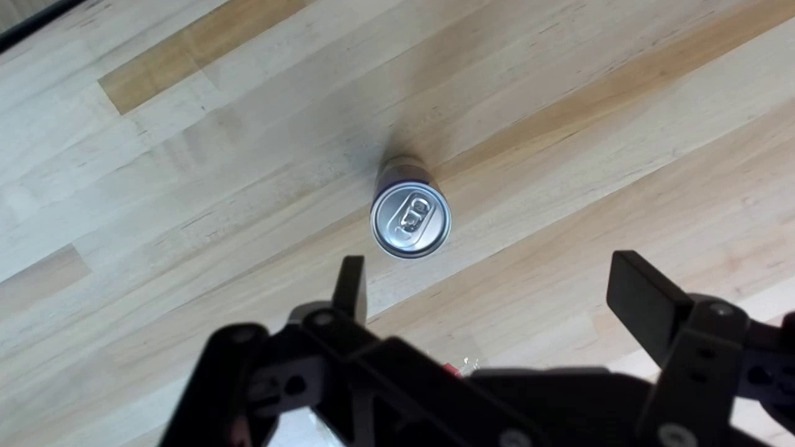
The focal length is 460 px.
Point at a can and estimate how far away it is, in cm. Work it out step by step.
Location: (410, 212)
Endpoints: (372, 229), (438, 188)
Size in pixels = √((438 − 372)² + (229 − 188)²) = 78 px
Physical size ≈ 4.8 cm
Distance from the camera = focal length × physical size / size in pixels = 460 × 4.8 / 78 = 28.3 cm
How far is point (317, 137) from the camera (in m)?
0.399
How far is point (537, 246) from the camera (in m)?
0.428
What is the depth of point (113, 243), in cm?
42.0
